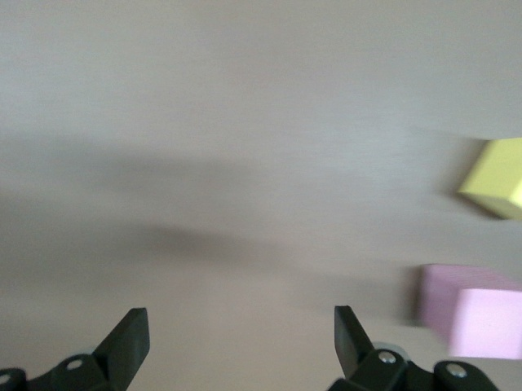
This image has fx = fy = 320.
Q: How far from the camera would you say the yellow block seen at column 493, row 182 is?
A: 0.277m
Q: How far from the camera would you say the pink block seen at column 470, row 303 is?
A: 0.267m
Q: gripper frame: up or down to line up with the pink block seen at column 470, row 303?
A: down
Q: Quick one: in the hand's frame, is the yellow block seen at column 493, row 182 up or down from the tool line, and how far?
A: 0.059m up
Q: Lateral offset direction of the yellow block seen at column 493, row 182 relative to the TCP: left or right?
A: right
